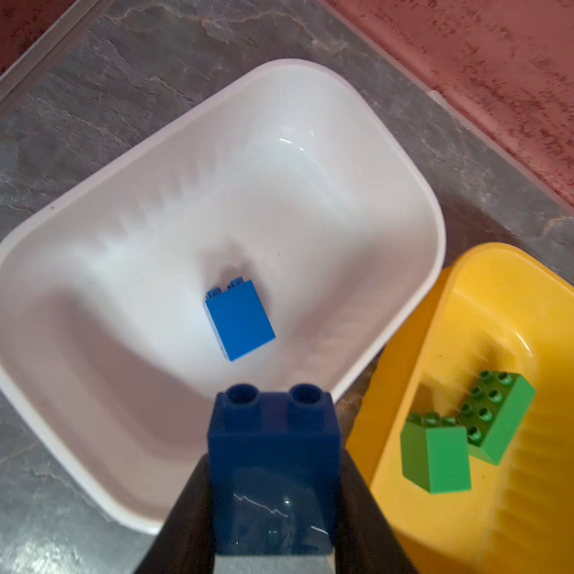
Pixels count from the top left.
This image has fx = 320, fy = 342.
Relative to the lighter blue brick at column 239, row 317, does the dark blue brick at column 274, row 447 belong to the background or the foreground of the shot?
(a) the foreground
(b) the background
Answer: (a)
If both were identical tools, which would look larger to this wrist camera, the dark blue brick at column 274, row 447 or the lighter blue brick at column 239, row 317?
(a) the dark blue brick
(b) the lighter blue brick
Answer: (a)
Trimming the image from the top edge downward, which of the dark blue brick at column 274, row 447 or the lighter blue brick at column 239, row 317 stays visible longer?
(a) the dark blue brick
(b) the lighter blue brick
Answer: (a)
